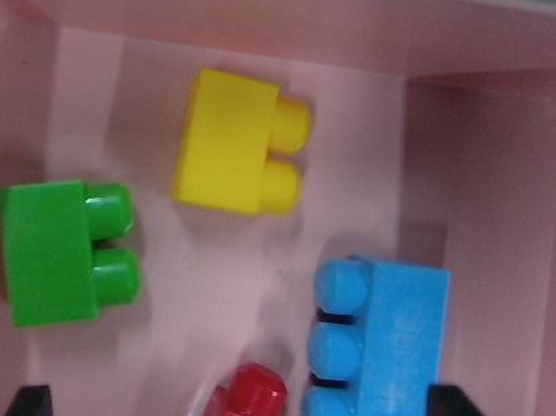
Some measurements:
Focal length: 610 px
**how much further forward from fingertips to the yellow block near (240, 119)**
0.129 meters

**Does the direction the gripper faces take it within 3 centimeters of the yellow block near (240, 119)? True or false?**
false

